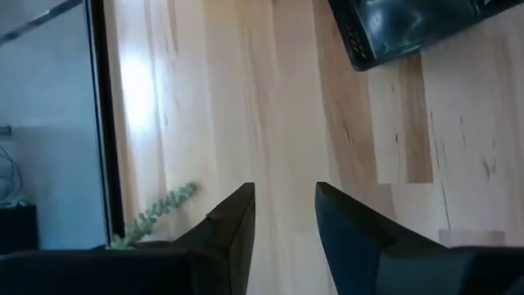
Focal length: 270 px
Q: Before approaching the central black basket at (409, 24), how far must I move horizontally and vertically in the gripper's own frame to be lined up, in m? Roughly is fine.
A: Move the gripper 0.12 meters right and 0.08 meters up.
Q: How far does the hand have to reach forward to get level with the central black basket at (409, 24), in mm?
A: Roughly 157 millimeters ahead of the tips.
